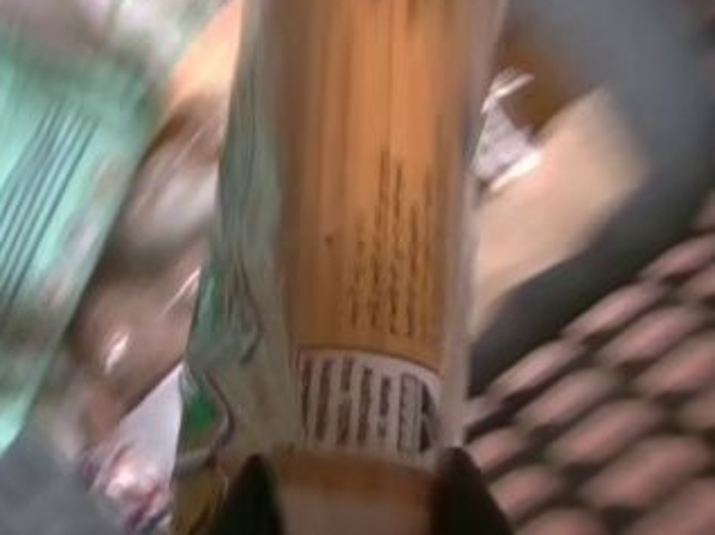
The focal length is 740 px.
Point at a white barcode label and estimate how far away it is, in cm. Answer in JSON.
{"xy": [368, 391], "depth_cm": 7.1}
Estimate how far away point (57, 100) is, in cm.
22.3
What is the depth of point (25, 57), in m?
0.222
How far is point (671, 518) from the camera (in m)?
0.194
